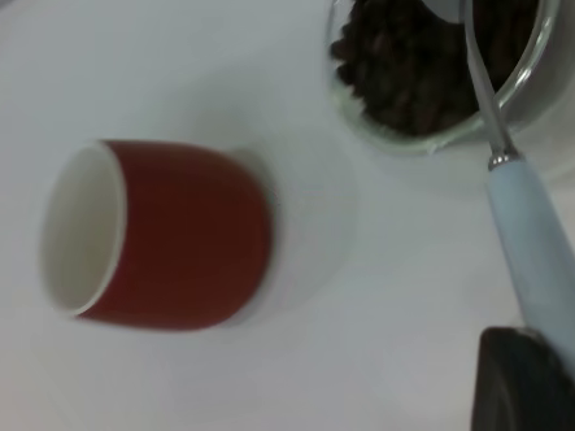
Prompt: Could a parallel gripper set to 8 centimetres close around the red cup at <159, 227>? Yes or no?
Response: No.

